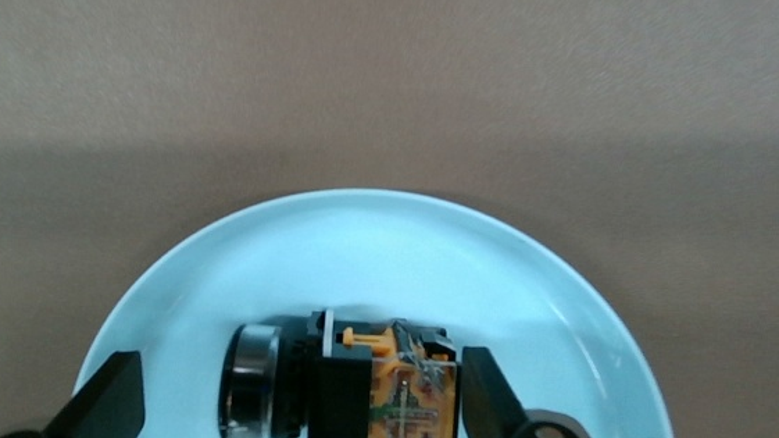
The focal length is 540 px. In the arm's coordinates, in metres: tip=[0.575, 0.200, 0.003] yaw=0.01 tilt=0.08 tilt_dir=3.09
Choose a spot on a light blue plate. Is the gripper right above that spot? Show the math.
Light blue plate: pixel (372, 255)
Where the gripper would land: (305, 360)
Error right in the image ≈ 0.021 m
Error up in the image ≈ 0.030 m
Image right, in the arm's axes = (cos(yaw), sin(yaw)) = (cos(0.01), sin(0.01)) = (1.000, 0.010)
Image up, in the arm's axes = (-sin(yaw), cos(yaw)) = (-0.010, 1.000)
Move = error right × image right + error up × image up = 0.021 × (1.000, 0.010) + 0.030 × (-0.010, 1.000) = (0.021, 0.030) m
Goal = tip + move = (0.575, 0.200) + (0.021, 0.030) = (0.596, 0.230) m
Length of the move = √(0.021² + 0.030²) = 0.037 m
Lined up (within 0.02 m)? 0.037 ≥ 0.02, so no
